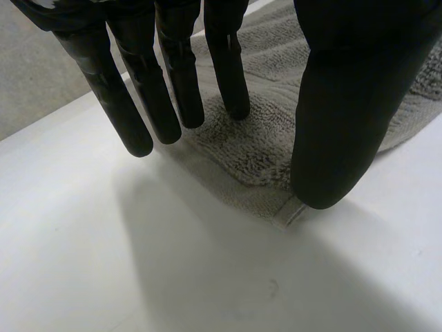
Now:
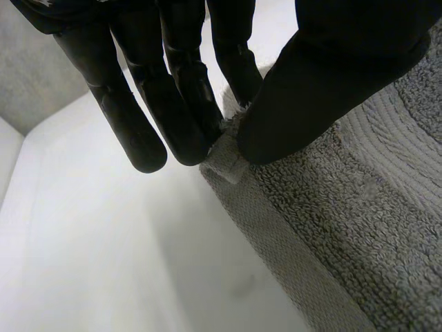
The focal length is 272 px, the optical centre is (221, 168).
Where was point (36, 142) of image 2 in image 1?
out of view
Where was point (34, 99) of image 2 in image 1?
out of view
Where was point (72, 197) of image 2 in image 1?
out of view
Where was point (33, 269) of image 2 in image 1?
out of view
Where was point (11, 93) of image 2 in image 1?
out of view
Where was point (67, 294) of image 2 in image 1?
out of view
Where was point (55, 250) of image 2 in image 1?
out of view
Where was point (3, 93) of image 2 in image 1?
out of view
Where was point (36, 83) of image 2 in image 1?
out of view
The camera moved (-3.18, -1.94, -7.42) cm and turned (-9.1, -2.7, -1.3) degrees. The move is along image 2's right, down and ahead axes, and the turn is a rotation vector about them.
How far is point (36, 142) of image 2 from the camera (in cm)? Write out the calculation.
Match in image 1: out of view, so can't triangulate
Estimated depth ≈ 51.5 cm
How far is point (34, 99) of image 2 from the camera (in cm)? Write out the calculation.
Match in image 1: out of view, so can't triangulate
Estimated depth ≈ 56.3 cm
